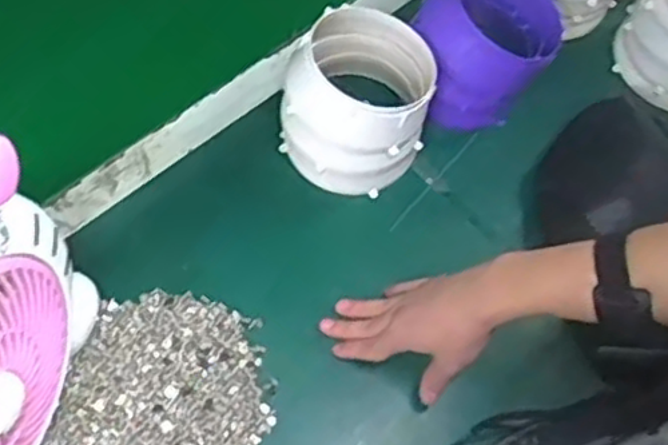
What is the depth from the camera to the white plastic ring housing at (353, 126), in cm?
73.8
